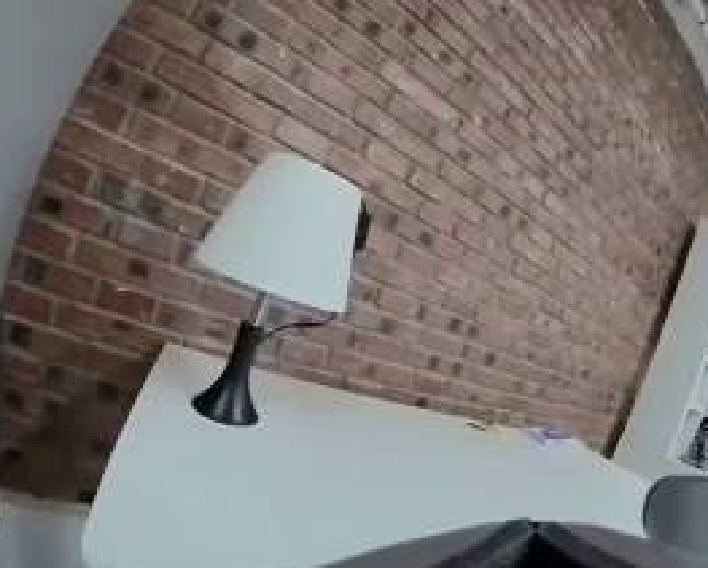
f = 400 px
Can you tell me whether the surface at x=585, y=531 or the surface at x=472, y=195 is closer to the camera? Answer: the surface at x=585, y=531
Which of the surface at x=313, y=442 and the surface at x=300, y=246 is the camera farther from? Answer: the surface at x=313, y=442
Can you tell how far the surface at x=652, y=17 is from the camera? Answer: 1201 millimetres
